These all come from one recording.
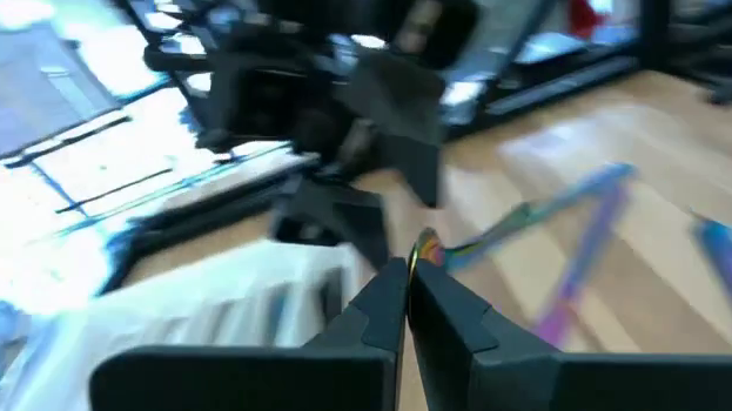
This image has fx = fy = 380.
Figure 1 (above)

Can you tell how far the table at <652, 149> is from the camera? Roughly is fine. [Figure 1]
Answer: It's about 0.35 m away.
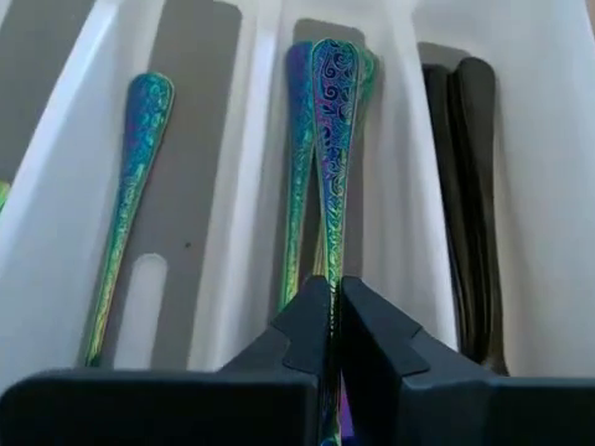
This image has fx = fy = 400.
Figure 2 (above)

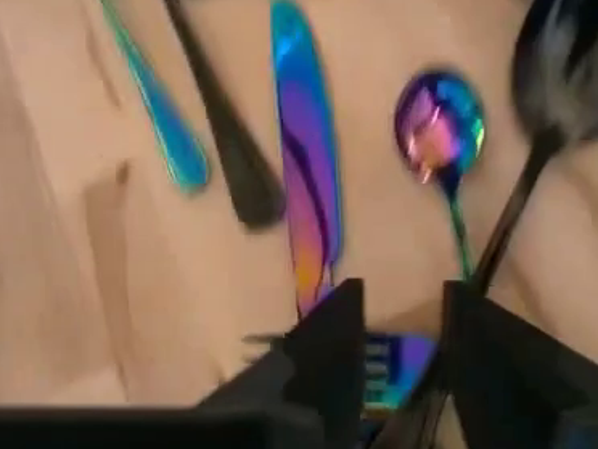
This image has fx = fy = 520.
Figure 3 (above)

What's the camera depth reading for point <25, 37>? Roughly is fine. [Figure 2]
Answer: It's roughly 0.16 m from the lens.
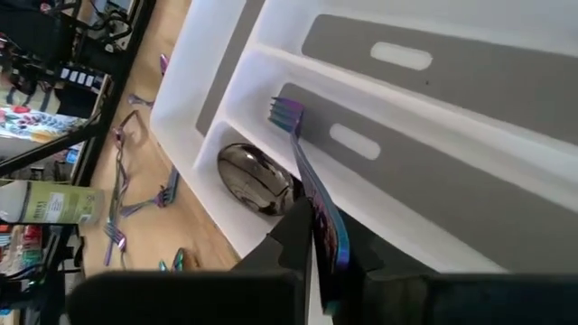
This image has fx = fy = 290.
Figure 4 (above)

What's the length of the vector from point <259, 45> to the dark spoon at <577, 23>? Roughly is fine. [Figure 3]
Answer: It's about 0.12 m.
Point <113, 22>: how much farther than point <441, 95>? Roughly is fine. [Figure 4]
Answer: Around 0.39 m deeper.
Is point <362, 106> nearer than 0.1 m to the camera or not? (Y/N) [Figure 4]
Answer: N
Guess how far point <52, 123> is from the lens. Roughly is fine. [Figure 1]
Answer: The depth is 2.72 m.
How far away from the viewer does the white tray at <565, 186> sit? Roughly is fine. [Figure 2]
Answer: The camera is 0.15 m from the white tray at <565, 186>.
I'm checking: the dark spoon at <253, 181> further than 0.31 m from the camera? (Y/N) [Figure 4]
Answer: N
